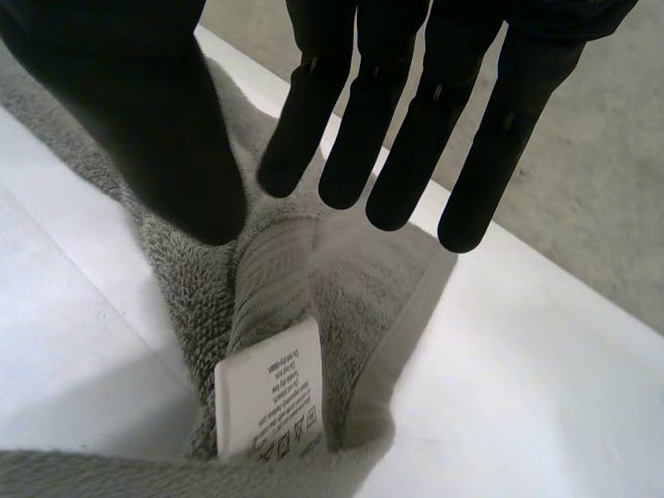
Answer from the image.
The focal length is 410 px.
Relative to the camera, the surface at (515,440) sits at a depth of 21cm.
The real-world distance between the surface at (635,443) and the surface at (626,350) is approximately 17cm.
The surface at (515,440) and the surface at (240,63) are 69cm apart.
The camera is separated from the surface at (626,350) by 40cm.
